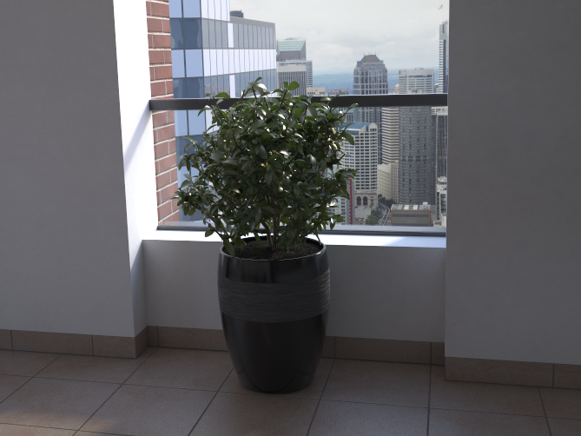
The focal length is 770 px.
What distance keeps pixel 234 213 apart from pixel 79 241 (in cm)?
84

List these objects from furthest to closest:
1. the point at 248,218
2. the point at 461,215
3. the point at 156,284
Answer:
the point at 156,284 > the point at 461,215 > the point at 248,218

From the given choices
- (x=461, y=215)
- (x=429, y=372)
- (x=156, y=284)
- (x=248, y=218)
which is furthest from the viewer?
(x=156, y=284)

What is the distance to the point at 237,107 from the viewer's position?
9.35 feet

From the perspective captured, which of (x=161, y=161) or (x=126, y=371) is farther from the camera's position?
(x=161, y=161)

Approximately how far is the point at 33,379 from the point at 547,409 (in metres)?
2.00

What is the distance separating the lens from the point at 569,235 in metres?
2.88

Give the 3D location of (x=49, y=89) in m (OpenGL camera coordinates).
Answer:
(-1.01, 0.54, -3.15)

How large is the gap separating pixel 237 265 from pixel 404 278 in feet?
2.45

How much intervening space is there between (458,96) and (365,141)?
21.6 inches

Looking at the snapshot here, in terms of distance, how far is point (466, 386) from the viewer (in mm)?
3034

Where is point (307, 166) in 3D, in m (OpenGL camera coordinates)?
(0.06, 0.18, -2.73)

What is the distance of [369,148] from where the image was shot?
3298 millimetres

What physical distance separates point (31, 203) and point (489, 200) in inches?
74.6

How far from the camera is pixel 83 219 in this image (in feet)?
10.7

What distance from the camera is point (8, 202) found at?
3302 millimetres

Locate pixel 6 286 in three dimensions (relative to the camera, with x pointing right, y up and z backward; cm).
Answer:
(-127, -31, -339)

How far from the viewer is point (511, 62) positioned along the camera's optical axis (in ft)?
9.15

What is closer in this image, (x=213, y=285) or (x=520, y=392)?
(x=520, y=392)

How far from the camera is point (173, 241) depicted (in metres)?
3.35

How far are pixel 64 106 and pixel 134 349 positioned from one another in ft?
3.55

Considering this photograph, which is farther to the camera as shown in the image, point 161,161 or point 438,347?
point 161,161

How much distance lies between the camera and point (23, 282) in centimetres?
337
